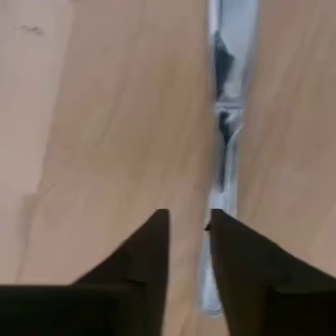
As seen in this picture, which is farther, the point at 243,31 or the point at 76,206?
the point at 76,206

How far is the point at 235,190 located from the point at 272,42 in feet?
0.221

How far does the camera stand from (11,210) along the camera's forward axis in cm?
14.9

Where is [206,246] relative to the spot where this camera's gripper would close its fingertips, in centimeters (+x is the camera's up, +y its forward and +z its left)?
(-2.0, 4.4, -1.0)

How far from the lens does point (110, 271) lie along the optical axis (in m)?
0.061

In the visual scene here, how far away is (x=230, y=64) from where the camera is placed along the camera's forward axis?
129mm

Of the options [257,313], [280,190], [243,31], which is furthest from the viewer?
[280,190]

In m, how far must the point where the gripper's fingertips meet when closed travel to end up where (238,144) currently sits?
0.049

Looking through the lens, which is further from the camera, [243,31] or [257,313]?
[243,31]

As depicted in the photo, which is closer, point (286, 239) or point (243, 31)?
point (243, 31)

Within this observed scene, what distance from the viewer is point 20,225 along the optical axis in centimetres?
15.1

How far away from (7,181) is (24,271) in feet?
0.166

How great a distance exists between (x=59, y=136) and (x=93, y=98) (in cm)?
2.4

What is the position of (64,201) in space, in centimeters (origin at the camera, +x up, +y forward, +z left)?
(-1.6, 14.7, 5.1)

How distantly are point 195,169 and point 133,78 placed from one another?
4.9cm

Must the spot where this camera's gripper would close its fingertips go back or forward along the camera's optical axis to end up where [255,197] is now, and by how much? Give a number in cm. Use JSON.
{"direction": "forward", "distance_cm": 3.7}

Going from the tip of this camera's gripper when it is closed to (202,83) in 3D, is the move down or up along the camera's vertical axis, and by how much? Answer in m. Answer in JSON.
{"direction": "up", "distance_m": 0.057}

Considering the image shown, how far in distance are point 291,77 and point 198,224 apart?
8.0 centimetres

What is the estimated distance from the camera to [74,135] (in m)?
0.138

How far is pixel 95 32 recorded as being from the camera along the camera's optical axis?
0.126m

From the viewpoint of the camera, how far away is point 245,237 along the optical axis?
80 mm

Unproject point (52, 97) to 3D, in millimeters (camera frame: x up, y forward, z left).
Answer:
(31, 133, 51)

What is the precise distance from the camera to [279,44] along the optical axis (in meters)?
0.127

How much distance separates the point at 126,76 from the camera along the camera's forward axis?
131 millimetres

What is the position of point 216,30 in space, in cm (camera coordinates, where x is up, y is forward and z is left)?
(5.7, 12.6, -2.0)

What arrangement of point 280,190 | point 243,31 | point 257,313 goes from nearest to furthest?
point 257,313
point 243,31
point 280,190

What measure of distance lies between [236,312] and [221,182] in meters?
0.073
